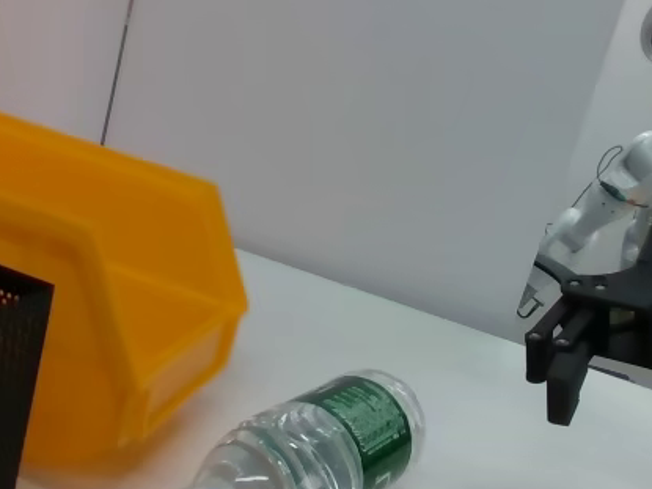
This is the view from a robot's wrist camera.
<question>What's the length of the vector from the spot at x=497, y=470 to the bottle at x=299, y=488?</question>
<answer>19.0 centimetres</answer>
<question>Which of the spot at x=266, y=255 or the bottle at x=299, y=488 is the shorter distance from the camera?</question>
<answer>The bottle at x=299, y=488</answer>
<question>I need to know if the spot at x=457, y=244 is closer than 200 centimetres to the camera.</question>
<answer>Yes</answer>
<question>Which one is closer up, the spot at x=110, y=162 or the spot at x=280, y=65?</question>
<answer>The spot at x=110, y=162</answer>
